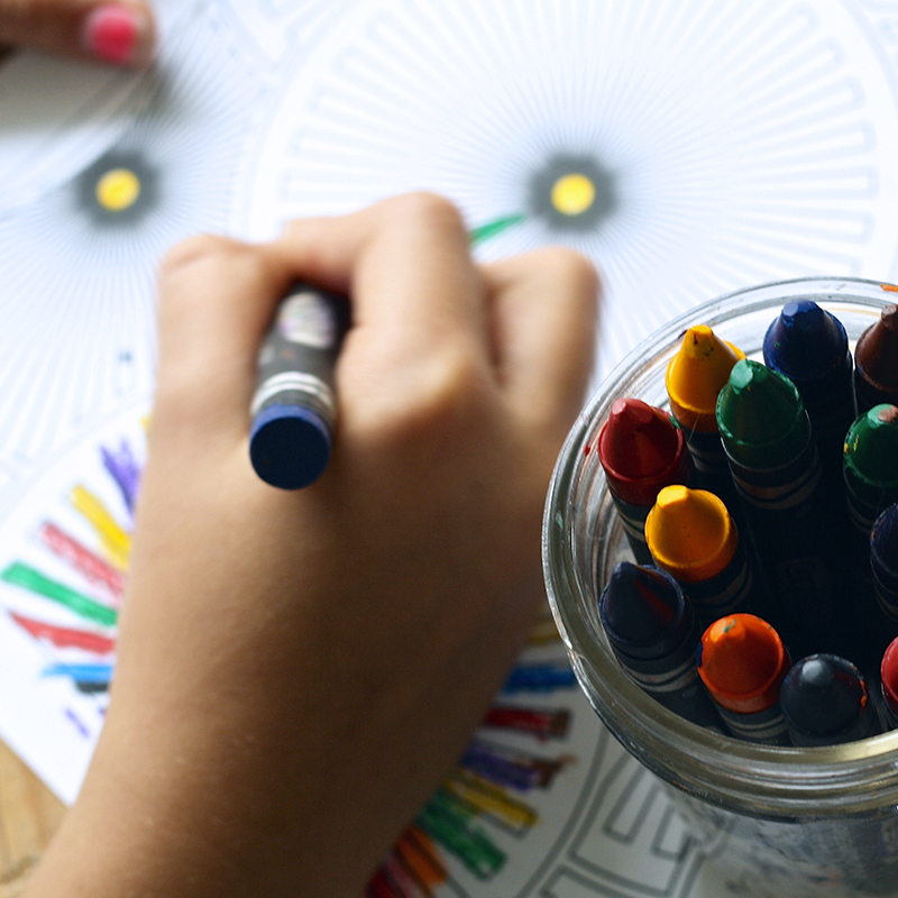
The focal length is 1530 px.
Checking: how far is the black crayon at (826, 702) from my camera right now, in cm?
12.1cm from the camera.

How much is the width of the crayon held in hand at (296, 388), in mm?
Best guess: 9mm.

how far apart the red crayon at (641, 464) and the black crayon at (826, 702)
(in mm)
Just about 25mm.

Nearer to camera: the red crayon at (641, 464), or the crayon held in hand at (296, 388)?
The red crayon is the nearer one.

